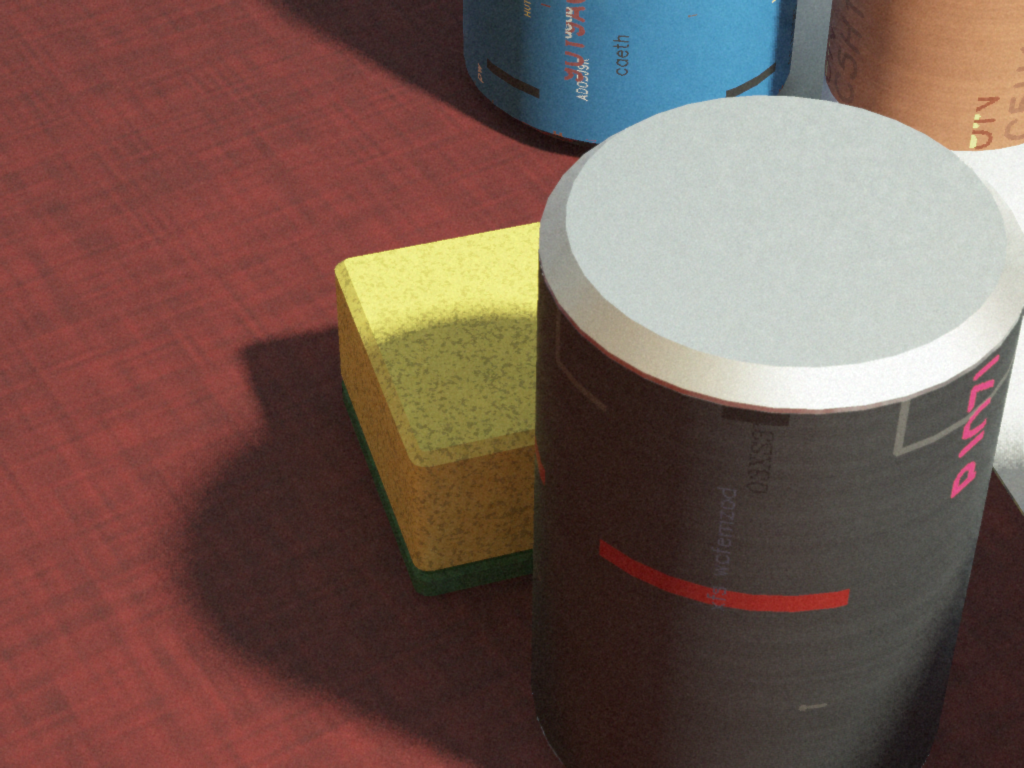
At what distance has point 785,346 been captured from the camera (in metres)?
0.32

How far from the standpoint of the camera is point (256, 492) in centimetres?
45.1

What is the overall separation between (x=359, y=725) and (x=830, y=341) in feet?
0.44

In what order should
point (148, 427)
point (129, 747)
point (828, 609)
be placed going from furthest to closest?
point (148, 427), point (129, 747), point (828, 609)

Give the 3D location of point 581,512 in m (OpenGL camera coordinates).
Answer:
(0.011, -0.020, -0.349)

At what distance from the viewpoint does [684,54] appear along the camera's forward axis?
0.51m

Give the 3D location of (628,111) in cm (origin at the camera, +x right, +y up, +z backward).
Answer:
(2.7, 6.3, -52.0)

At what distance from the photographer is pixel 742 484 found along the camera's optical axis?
0.32 meters

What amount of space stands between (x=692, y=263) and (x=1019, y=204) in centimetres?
21.2

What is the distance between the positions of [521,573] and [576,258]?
0.12 meters

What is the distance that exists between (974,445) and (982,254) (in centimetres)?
2.9

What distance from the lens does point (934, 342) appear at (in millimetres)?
318

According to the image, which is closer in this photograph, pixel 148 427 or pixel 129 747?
pixel 129 747

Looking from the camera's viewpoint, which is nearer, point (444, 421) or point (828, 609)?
point (828, 609)

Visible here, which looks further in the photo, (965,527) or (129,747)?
(129,747)

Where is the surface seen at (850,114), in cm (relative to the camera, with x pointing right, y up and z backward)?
(5.4, 4.3, -35.9)

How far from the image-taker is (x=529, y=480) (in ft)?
1.36

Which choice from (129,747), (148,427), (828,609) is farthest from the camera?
(148,427)

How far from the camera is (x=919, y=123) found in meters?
0.51

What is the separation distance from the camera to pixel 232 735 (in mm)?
405

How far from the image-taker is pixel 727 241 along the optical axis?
335mm

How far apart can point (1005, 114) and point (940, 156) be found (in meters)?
0.16

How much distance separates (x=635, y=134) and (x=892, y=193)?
41 mm
